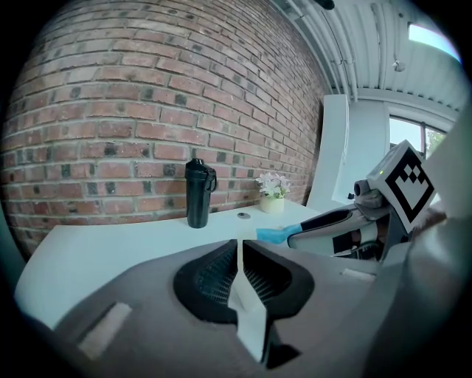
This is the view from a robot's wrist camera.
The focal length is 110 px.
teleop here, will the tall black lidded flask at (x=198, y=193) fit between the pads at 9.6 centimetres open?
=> Yep.
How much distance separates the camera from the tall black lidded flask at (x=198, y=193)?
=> 29.8 centimetres.
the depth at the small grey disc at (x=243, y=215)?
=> 46.1 centimetres.
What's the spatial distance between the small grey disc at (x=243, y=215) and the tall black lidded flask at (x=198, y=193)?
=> 23.7 centimetres.
